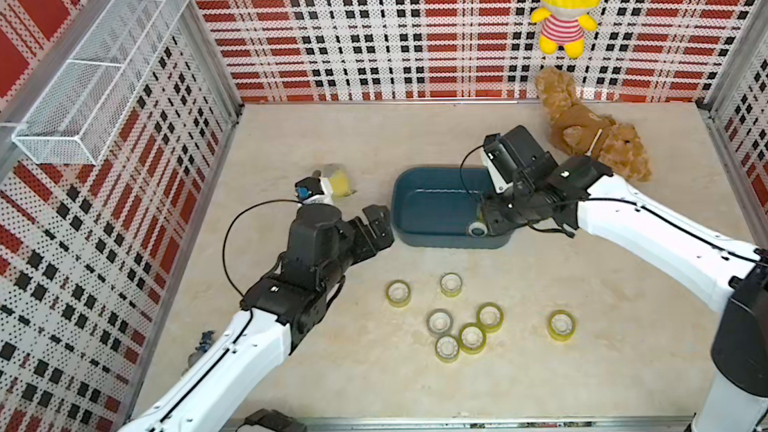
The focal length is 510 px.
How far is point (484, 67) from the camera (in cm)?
123.5
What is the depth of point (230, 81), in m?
1.226
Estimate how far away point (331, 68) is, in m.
1.224
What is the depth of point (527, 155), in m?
0.657
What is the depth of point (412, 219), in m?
1.033
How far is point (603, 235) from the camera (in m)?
0.582
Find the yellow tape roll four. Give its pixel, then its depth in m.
(489, 315), 0.904 m
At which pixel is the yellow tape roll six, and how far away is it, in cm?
(473, 339), 87.7 cm
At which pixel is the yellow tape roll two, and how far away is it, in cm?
(451, 284), 93.9 cm
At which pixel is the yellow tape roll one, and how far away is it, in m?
(398, 293), 0.924 m
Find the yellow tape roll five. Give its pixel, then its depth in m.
(447, 348), 0.869 m
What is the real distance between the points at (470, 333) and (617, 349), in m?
0.253
